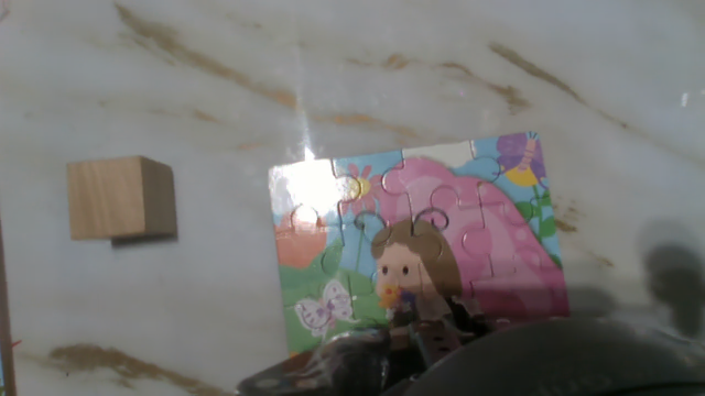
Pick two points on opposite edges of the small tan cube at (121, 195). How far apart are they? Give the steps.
Physical size: about 3.0 cm
Edge pixels: (120, 158), (123, 237)
Apparent size = sqrt((123 - 120)^2 + (237 - 158)^2) = 79 px
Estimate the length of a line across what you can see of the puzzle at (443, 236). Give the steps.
Physical size: about 11.9 cm
Edge pixels: (279, 260), (553, 221)
Apparent size = sqrt((553 - 279)^2 + (260 - 221)^2) = 277 px
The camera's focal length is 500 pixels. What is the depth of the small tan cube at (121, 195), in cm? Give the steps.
Depth = focal length * physical size / apparent size = 500 * 3.0 / 79 = 19.0 cm
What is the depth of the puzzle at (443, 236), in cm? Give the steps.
Depth = focal length * physical size / apparent size = 500 * 11.9 / 277 = 21.5 cm
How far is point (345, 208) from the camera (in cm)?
21.6
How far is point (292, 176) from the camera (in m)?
0.218
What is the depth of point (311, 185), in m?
0.218
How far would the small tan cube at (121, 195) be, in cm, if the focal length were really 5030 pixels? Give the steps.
Depth = focal length * physical size / apparent size = 5030 * 3.0 / 79 = 191.0 cm
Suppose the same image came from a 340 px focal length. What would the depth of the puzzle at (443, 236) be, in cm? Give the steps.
Depth = focal length * physical size / apparent size = 340 * 11.9 / 277 = 14.6 cm
